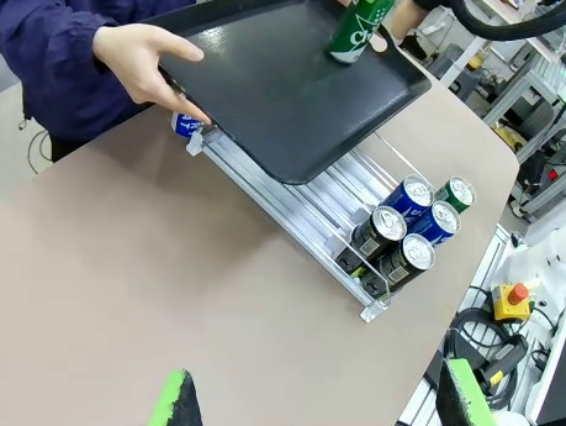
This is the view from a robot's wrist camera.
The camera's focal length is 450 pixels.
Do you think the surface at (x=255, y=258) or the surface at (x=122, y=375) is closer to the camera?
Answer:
The surface at (x=122, y=375)
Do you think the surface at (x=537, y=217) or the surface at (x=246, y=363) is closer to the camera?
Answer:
The surface at (x=246, y=363)
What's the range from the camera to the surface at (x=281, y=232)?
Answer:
About 65.5 centimeters
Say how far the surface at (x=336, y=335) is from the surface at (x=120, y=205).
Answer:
About 34.7 centimeters
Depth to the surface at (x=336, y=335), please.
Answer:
About 60.0 centimeters
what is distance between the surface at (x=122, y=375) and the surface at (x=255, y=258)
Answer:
About 24.2 centimeters
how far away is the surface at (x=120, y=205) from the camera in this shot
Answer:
About 58.4 centimeters
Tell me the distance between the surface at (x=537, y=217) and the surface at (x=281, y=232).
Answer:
About 227.6 centimeters
